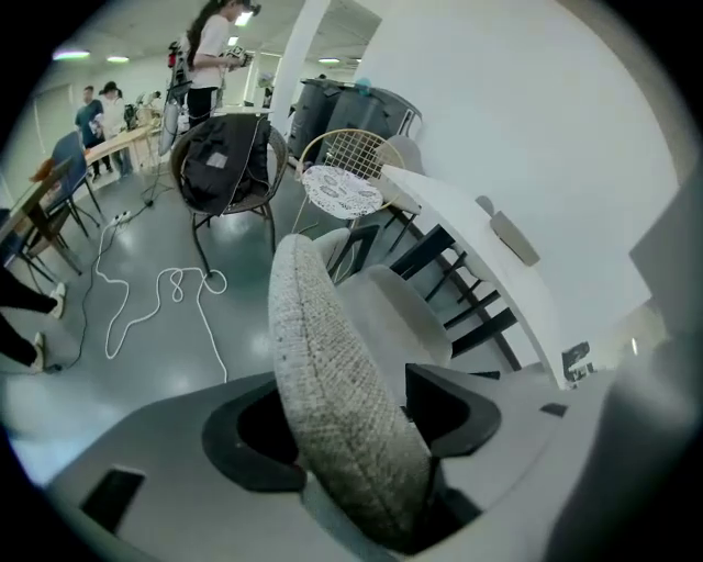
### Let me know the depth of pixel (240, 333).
Approximately 68.4 cm.

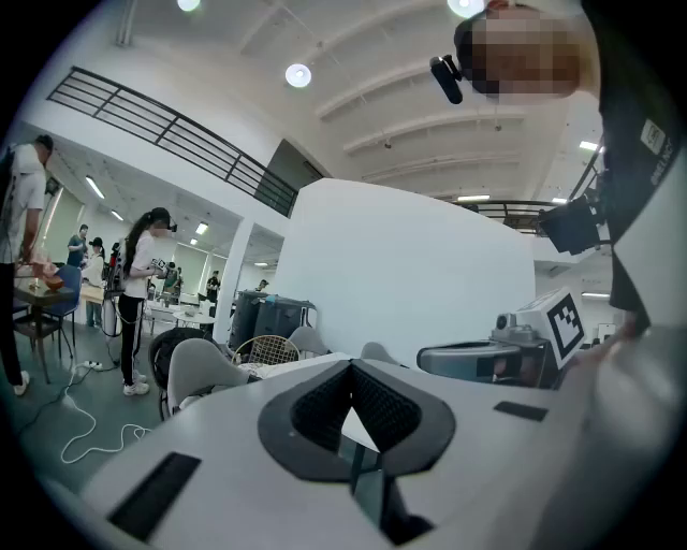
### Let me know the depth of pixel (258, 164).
Approximately 293.6 cm.

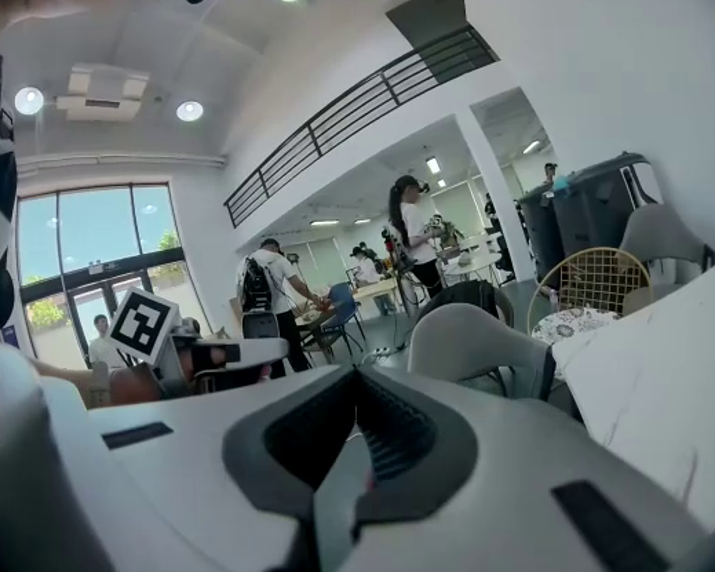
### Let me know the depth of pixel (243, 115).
Approximately 359.6 cm.

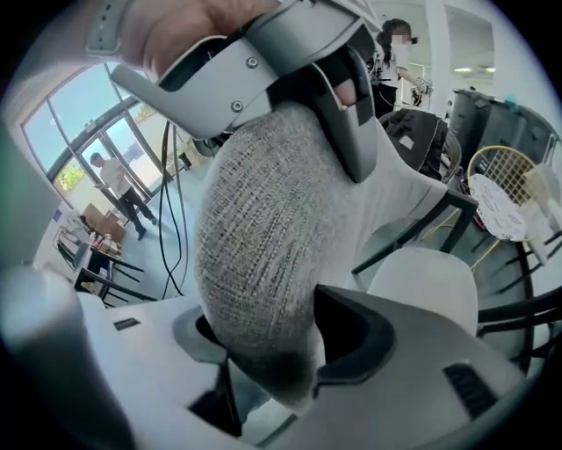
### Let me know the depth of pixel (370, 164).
Approximately 9.0 cm.

